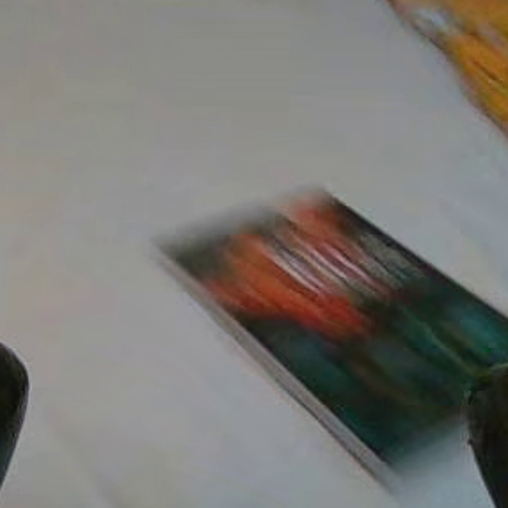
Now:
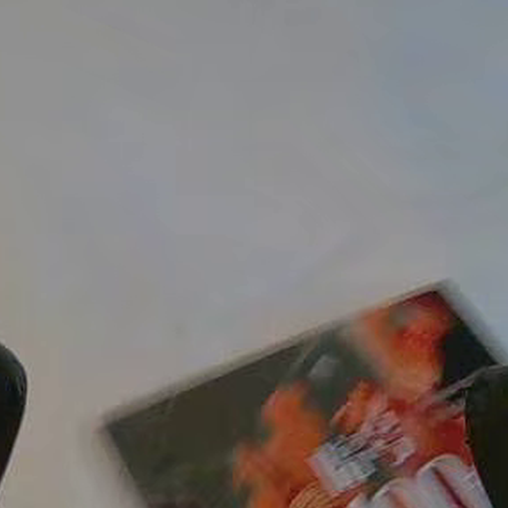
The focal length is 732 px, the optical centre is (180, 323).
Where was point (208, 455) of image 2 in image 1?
[215, 255]
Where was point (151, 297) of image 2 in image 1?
[183, 210]
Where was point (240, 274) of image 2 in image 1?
[230, 200]
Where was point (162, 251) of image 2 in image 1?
[187, 195]
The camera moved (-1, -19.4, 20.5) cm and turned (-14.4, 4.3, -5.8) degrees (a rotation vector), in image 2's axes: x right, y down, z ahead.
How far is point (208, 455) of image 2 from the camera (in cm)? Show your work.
In image 1: (215, 255)
Lens distortion: small
Corrected for the turn = (215, 255) rotated by (14.4, -4.3, 5.8) degrees = (177, 63)
Parallax in y = 63 − 455 = -392 px
Pixels from centre = 63 − 323 = -260 px
Depth = (focal length × move down − pixels from centre × move ahead) ÷ parallax = (732 × (-19.4) − (-260) × 20.5) ÷ (-392) = (-14200.8 − (-5330)) ÷ (-392) = -8870.8 ÷ (-392) = 22.6 cm
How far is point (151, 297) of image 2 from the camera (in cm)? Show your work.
In image 1: (183, 210)
Lens distortion: small
Corrected for the turn = (183, 210) rotated by (14.4, -4.3, 5.8) degrees = (148, 8)
Parallax in y = 8 − 297 = -289 px
Pixels from centre = 8 − 323 = -315 px
Depth = (focal length × move down − pixels from centre × move ahead) ÷ parallax = (732 × (-19.4) − (-315) × 20.5) ÷ (-289) = (-14200.8 − (-6457.5)) ÷ (-289) = -7743.3 ÷ (-289) = 26.8 cm
